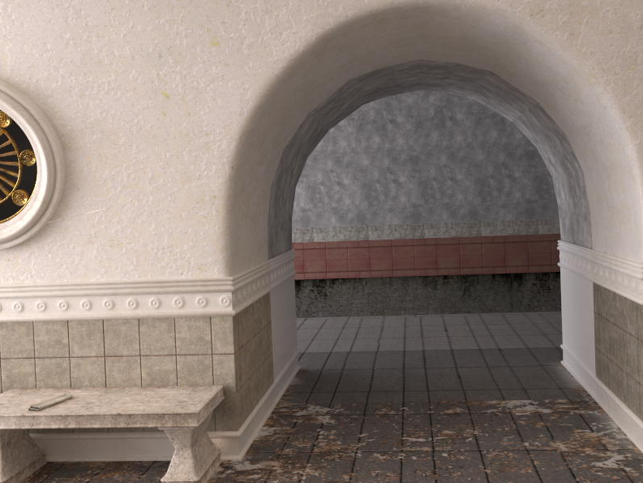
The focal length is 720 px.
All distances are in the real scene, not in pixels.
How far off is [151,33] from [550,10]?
2.37 meters

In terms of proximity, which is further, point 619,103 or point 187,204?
point 187,204

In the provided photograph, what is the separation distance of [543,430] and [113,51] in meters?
3.91

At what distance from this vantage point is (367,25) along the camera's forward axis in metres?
4.43

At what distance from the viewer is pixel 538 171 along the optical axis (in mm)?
12338

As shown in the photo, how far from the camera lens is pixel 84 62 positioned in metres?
4.50

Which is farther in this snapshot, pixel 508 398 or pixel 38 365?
pixel 508 398

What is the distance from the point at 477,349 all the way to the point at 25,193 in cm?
505

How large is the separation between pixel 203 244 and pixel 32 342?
1.39m

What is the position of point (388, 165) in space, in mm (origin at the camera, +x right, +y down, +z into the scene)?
(1185, -1341, 12568)

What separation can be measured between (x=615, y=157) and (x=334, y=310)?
28.9ft

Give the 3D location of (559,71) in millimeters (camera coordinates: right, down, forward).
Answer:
(1562, -1114, 4635)

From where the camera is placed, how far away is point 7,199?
17.5 ft

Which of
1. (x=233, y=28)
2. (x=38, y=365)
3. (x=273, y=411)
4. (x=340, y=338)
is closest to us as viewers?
(x=233, y=28)

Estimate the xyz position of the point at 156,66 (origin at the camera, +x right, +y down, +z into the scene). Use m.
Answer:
(-1.03, -1.08, 4.47)

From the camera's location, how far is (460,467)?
15.0 ft

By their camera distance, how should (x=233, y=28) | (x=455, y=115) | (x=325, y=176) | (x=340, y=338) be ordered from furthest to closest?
(x=325, y=176), (x=455, y=115), (x=340, y=338), (x=233, y=28)

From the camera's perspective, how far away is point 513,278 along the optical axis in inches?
502

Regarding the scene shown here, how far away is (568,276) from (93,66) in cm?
459

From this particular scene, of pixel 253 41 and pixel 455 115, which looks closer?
pixel 253 41

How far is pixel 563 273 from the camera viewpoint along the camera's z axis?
693cm

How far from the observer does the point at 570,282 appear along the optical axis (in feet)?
21.9

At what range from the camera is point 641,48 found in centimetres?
413
